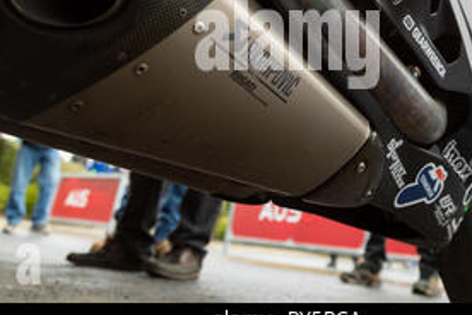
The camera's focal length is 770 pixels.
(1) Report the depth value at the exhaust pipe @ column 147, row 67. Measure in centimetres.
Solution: In this image, the depth of the exhaust pipe @ column 147, row 67 is roughly 68 centimetres.
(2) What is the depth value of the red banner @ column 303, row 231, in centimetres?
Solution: The estimated depth of the red banner @ column 303, row 231 from the camera is 349 centimetres.
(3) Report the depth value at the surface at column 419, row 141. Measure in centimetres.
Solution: The surface at column 419, row 141 has a depth from the camera of 88 centimetres.
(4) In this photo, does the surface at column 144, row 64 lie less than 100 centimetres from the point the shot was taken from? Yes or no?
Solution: yes
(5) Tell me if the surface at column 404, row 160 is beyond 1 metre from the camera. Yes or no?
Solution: no
